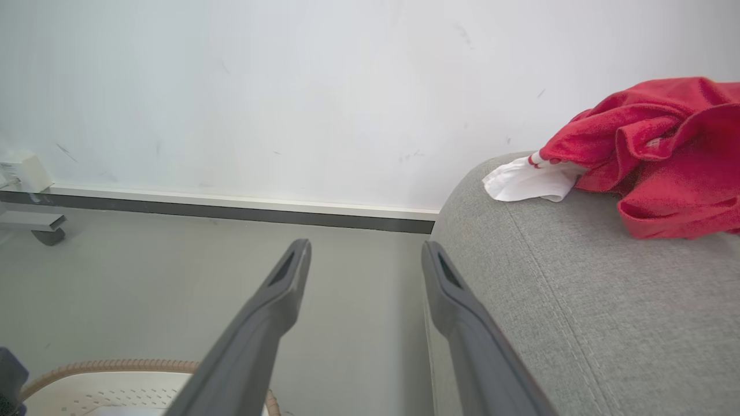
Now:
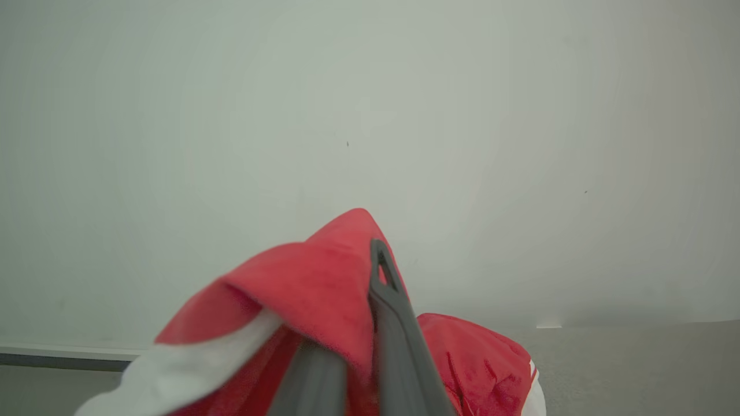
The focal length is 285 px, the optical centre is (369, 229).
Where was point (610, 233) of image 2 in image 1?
out of view
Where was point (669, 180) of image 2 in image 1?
out of view
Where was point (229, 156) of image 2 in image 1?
out of view
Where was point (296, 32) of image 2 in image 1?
out of view
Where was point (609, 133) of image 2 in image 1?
out of view
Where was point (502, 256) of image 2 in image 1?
[645, 74]
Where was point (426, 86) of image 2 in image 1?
out of view
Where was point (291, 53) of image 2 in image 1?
out of view
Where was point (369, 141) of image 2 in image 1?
out of view
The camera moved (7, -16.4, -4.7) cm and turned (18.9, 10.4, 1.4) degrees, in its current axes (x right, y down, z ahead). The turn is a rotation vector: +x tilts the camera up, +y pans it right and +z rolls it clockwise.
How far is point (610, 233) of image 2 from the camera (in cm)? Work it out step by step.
Match in image 1: out of view, so can't triangulate
Depth ≈ 64.2 cm
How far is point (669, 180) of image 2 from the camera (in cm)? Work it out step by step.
Match in image 1: out of view, so can't triangulate
Depth ≈ 60.8 cm
